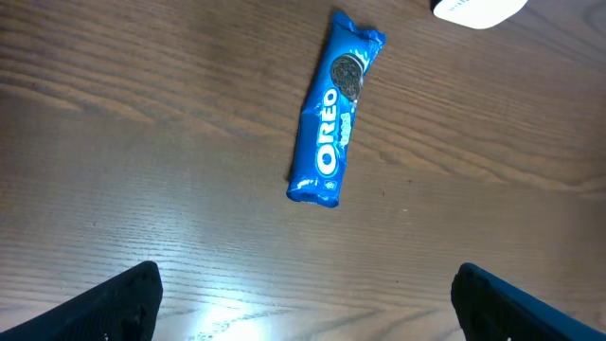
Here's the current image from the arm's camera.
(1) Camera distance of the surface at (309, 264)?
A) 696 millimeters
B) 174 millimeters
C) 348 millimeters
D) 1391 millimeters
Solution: C
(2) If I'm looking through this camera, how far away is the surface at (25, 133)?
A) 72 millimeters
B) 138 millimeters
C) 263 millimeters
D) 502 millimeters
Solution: C
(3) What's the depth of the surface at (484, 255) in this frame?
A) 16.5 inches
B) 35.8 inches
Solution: A
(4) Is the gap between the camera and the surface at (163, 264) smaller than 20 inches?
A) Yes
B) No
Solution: A
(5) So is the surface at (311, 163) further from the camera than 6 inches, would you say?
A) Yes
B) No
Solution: A
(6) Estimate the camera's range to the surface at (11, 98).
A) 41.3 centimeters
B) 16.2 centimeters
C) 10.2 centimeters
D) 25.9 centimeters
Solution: D
